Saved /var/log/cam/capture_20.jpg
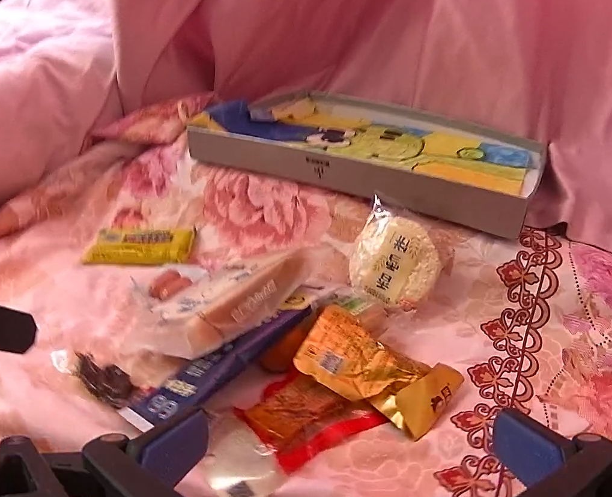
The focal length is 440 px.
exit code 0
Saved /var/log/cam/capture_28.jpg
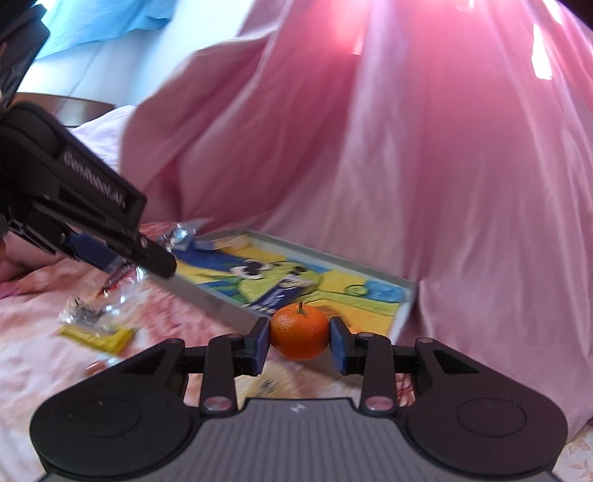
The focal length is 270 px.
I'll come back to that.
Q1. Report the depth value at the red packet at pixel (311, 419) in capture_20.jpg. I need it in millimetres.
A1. 239

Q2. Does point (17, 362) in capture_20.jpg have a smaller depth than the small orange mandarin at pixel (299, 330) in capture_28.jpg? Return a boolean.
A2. false

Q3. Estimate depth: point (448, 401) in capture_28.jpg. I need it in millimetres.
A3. 52

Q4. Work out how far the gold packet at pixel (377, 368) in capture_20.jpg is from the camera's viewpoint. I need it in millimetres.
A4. 265

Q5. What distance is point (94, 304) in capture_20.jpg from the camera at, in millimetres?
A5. 342

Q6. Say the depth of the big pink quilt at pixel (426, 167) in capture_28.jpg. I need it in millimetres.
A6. 406

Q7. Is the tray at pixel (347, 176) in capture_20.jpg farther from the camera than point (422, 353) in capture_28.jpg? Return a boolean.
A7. true

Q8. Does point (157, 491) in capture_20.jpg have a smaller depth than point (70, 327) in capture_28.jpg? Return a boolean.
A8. true

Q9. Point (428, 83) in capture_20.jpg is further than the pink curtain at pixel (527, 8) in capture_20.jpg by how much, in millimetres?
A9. 113

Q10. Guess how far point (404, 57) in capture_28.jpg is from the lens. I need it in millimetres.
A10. 354

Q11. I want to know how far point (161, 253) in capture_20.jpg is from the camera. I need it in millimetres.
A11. 402

